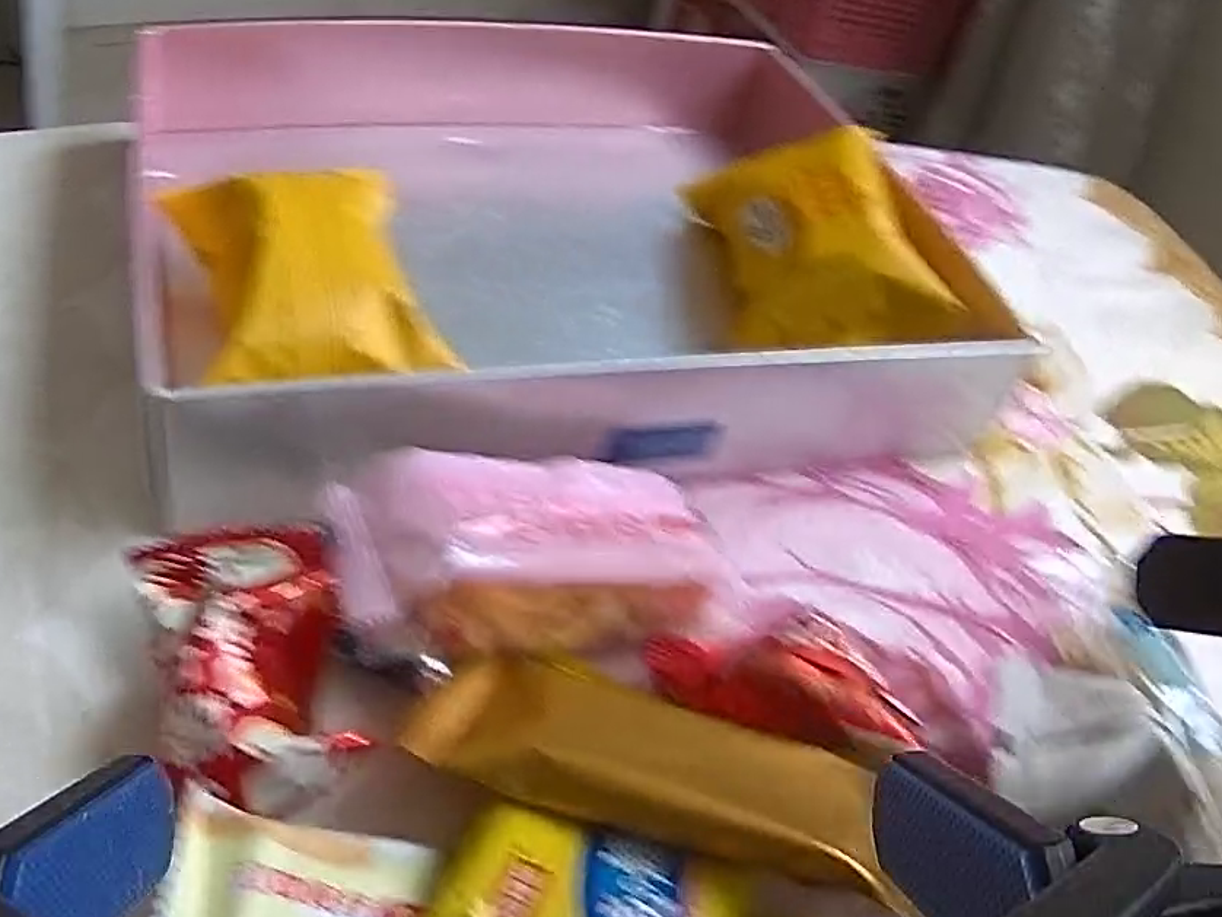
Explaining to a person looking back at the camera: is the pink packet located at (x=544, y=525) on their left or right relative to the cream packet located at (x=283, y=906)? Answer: left
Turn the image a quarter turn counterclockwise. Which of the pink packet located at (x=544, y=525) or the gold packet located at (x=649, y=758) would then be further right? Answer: the gold packet
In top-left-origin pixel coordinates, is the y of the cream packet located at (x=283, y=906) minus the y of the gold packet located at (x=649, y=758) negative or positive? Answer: positive
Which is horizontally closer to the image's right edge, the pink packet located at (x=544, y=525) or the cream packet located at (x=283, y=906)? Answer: the pink packet
